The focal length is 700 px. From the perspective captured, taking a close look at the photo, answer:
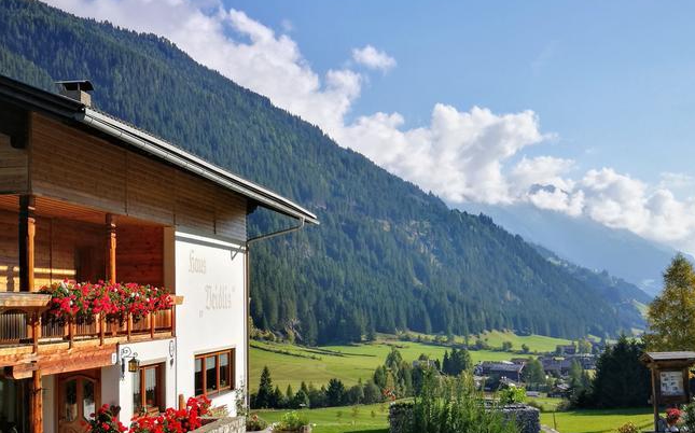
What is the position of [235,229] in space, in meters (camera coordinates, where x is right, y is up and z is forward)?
(-3.96, -0.50, 24.83)

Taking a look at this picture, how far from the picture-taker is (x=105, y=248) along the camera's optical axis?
18990 millimetres

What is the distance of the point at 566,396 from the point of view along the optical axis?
243ft

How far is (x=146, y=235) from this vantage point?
20534mm

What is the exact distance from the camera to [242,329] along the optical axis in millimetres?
25399

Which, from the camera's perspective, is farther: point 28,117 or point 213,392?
point 213,392

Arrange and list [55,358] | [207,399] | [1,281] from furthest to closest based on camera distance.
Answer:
[207,399] > [1,281] > [55,358]

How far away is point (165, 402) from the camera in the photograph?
764 inches

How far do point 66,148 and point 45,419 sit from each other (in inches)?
274

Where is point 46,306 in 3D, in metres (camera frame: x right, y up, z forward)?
(-5.81, -1.75, 13.55)

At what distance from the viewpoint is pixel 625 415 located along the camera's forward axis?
32.8 metres

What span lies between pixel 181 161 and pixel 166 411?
247 inches

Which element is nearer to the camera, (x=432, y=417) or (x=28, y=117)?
(x=432, y=417)

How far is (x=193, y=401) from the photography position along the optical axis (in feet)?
63.7

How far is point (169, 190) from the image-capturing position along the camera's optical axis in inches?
792

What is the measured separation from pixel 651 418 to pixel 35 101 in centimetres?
2670

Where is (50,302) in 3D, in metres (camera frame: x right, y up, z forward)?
(-5.77, -1.67, 13.60)

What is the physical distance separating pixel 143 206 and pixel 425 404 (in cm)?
1211

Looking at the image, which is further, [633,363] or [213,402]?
[633,363]

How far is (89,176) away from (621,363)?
3230cm

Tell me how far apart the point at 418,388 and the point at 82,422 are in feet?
38.3

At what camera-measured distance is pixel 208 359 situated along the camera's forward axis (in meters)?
22.4

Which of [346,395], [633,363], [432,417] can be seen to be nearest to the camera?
[432,417]
